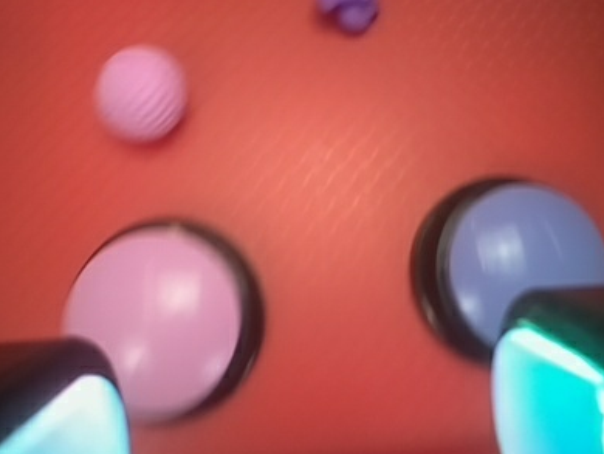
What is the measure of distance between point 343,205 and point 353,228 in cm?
1.2

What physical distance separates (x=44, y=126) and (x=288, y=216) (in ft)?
0.429

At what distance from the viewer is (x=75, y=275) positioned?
241 millimetres

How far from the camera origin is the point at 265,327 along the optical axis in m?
0.237

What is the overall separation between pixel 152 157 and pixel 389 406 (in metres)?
0.161

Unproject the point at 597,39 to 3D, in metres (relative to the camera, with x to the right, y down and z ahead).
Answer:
(0.161, -0.101, 0.262)

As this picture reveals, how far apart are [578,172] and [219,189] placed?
18.0cm

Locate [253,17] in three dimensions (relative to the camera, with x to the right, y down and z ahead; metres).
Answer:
(-0.026, -0.108, 0.259)

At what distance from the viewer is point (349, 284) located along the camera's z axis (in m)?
0.240

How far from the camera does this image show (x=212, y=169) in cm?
24.8

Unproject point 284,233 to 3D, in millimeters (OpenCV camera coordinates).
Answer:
(-9, 3, 244)

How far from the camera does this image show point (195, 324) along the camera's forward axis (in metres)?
0.210

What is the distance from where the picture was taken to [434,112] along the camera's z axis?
25.3 cm

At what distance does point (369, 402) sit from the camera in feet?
0.766

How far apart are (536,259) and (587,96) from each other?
0.346ft

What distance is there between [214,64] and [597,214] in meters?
0.207

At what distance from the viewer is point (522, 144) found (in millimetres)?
252

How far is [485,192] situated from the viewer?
0.732 feet
